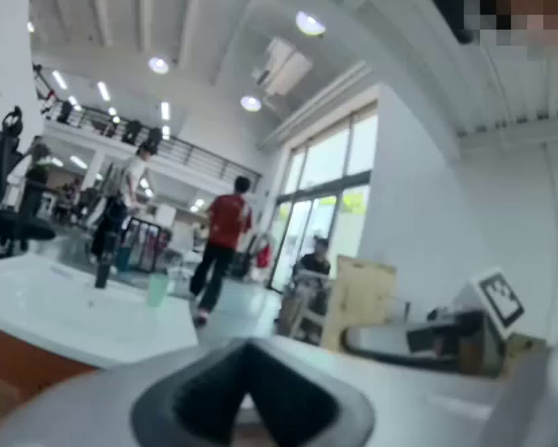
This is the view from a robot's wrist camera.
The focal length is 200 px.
- What is the distance between the camera and the surface at <339, 243>?
(A) 364 cm
(B) 191 cm
(C) 100 cm
- (A)
- What is the distance between the camera and the surface at <322, 209>?
(A) 435 cm
(B) 203 cm
- (A)
- What is the distance between the camera and the surface at <319, 86>?
(A) 933 cm
(B) 1746 cm
(C) 498 cm
- (C)
- What is the distance between the camera and the surface at <330, 225>?
(A) 395 cm
(B) 186 cm
(C) 271 cm
(D) 128 cm
- (A)
- What is the distance between the camera and the surface at <182, 115>?
(A) 893 cm
(B) 1346 cm
(C) 592 cm
(D) 393 cm
- (C)
